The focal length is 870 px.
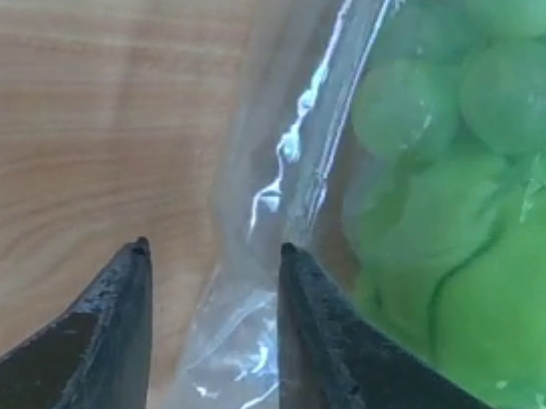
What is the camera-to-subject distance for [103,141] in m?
0.168

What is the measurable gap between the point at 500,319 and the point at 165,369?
73mm

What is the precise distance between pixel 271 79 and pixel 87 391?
101 mm

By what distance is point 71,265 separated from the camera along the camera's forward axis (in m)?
0.172

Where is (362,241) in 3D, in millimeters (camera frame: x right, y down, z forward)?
(16, 7, 158)

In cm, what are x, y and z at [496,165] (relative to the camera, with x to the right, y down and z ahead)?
(3.8, -0.7, 15.0)

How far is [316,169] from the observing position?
0.590 feet

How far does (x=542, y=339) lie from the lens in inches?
5.54

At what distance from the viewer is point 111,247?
17.3 cm

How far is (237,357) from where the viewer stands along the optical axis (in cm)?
18.6

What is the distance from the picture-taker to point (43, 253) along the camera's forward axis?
16.9 cm

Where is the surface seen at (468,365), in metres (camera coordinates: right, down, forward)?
(0.031, 0.026, 0.143)

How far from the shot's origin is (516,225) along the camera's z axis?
0.146 metres

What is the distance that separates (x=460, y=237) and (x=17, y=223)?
0.273 ft

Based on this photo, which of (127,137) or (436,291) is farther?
(127,137)

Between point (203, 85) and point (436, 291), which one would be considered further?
point (203, 85)

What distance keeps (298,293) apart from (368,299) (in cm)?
3.7

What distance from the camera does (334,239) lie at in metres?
0.177

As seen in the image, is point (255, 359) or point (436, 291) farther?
point (255, 359)

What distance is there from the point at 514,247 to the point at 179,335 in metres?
0.073
